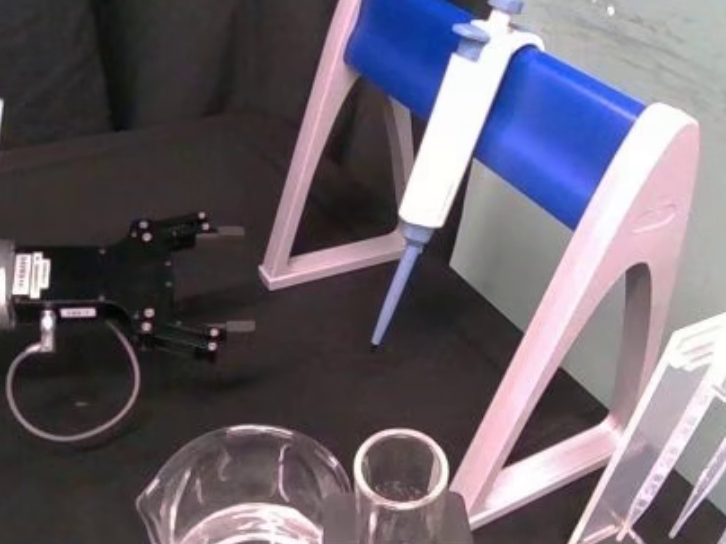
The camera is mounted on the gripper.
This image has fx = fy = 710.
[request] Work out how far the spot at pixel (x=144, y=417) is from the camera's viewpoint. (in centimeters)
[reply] The camera is 50.2 centimeters from the spot at pixel (x=144, y=417).
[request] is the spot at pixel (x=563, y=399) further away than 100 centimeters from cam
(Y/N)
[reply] N
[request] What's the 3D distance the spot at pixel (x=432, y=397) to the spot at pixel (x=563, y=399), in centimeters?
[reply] Looks like 10.5 centimeters.
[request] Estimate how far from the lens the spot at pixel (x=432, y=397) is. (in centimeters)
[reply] Around 55.2 centimeters.
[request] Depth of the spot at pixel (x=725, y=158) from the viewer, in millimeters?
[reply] Roughly 722 millimeters from the viewpoint.
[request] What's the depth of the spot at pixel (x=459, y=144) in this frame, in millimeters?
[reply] It's roughly 410 millimeters from the lens.
